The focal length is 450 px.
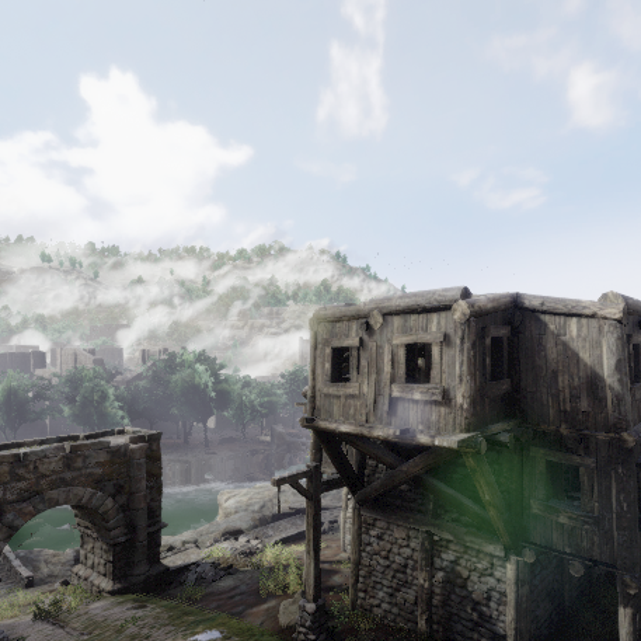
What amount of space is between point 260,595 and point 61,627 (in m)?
6.04

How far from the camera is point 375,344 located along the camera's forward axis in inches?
418

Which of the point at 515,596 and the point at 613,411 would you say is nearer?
the point at 613,411

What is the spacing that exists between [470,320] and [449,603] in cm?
742

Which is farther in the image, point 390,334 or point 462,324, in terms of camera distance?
point 390,334

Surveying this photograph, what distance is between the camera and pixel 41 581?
70.6 feet

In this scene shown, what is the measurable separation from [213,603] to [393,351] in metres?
11.5

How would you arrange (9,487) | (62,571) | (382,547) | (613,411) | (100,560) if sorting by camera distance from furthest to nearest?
(62,571) > (100,560) > (9,487) > (382,547) > (613,411)

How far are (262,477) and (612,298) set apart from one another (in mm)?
47757

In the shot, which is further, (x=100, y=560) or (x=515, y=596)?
(x=100, y=560)

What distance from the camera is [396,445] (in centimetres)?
1249

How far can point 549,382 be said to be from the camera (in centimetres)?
974

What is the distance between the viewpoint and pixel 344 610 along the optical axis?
42.5 ft

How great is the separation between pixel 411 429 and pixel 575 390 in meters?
3.69

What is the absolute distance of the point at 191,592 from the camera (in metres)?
15.9

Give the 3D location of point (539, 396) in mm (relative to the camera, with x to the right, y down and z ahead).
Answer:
(5044, 1786, 9853)

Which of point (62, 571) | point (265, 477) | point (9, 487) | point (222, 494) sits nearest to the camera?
point (9, 487)

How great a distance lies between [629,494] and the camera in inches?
329

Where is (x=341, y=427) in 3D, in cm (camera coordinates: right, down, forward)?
(55, 273, 1101)

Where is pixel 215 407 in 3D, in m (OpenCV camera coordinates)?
(-13.70, 11.88, 59.55)

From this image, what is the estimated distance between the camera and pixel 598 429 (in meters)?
8.93

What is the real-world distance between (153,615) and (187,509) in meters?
26.9

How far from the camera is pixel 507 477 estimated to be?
32.7ft
